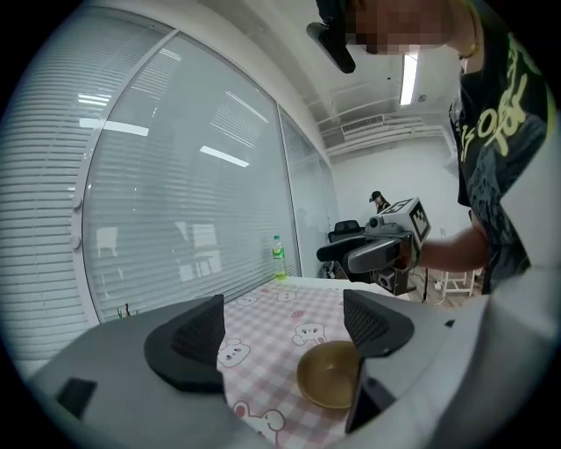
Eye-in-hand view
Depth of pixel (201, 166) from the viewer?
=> 463 millimeters
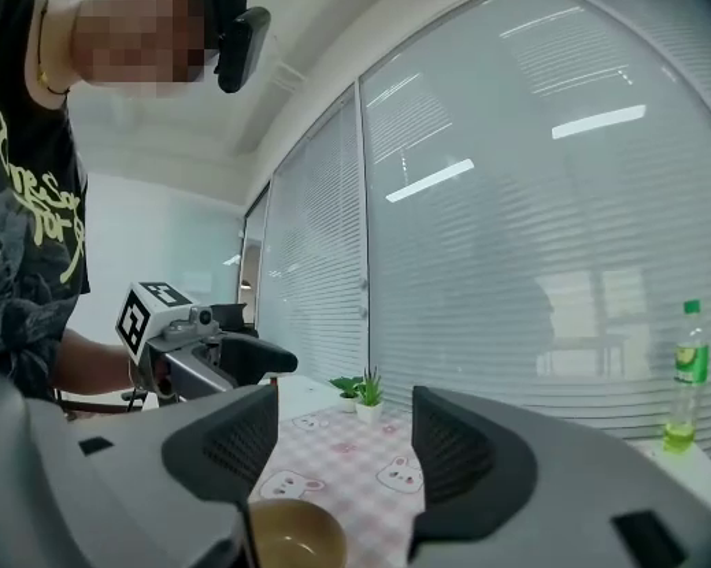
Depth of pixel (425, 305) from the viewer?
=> 547 millimeters
